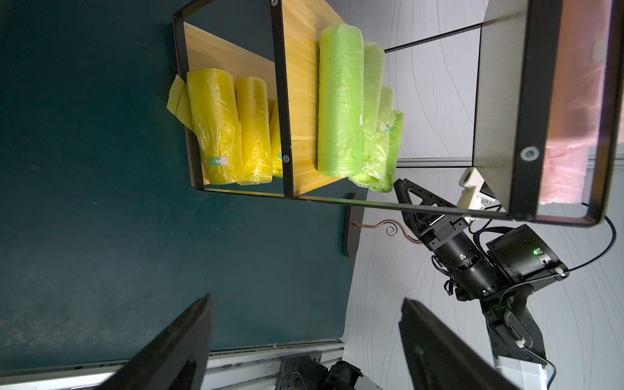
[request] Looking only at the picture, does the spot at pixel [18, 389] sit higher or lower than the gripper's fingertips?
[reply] In the picture, the spot at pixel [18, 389] appears lower than the gripper's fingertips.
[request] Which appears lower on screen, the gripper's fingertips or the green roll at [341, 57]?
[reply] In the picture, the gripper's fingertips appear lower than the green roll at [341, 57].
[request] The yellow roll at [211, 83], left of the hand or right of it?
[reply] Relative to my fingers, the yellow roll at [211, 83] is on my left.
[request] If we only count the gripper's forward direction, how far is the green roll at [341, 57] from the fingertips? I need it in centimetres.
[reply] The approach depth from the fingertips to the green roll at [341, 57] is about 17.8 centimetres.
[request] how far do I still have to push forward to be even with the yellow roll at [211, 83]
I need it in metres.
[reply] The fingertips would come level with the yellow roll at [211, 83] after a forward move of 0.213 metres.
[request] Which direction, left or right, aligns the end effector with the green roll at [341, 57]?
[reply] Horizontally, the green roll at [341, 57] is offset from the gripper to the right.
